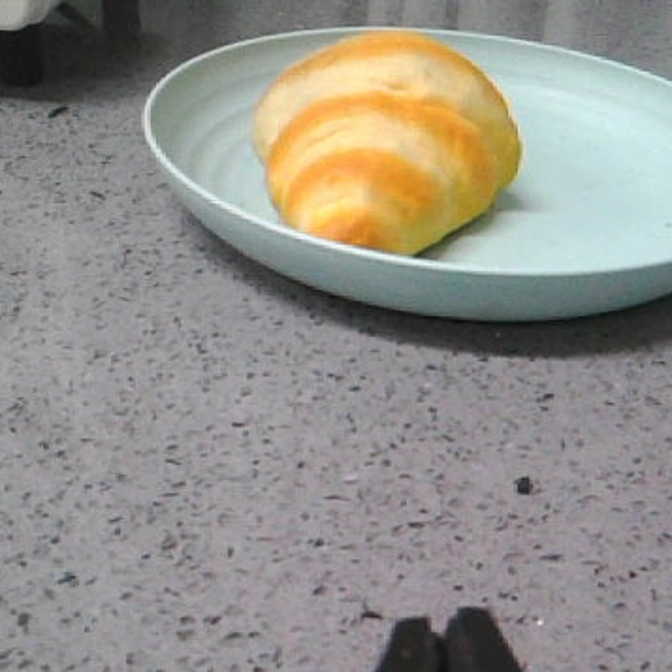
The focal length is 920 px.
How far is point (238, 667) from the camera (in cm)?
15.7
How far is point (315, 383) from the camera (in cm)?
22.3
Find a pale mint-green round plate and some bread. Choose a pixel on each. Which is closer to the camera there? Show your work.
Pale mint-green round plate: at (644, 183), depth ≈ 33.1 cm
Bread: at (386, 140), depth ≈ 25.7 cm
Compare the depths: 25.7 < 33.1
Closer to the camera: bread
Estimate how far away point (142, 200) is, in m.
0.292
